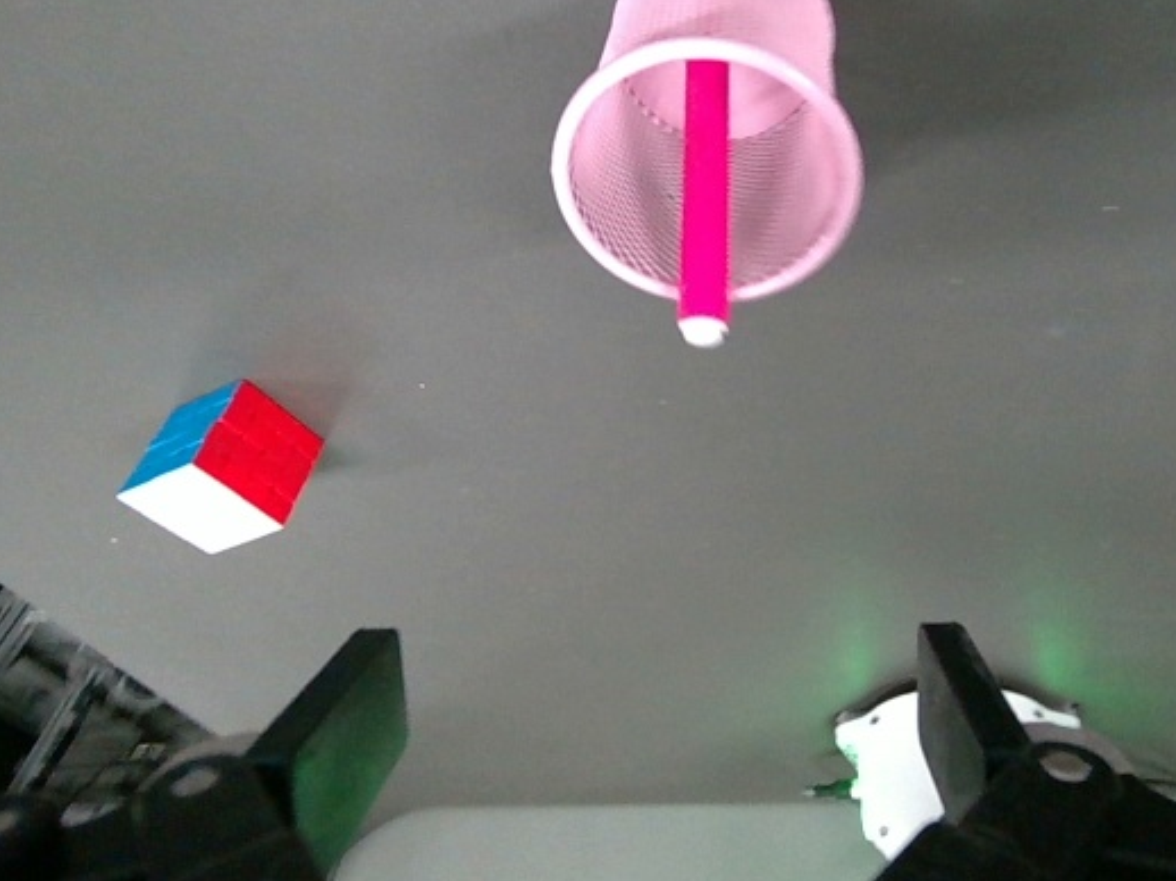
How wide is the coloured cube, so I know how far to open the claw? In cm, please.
8.4 centimeters

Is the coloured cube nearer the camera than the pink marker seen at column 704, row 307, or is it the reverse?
the pink marker

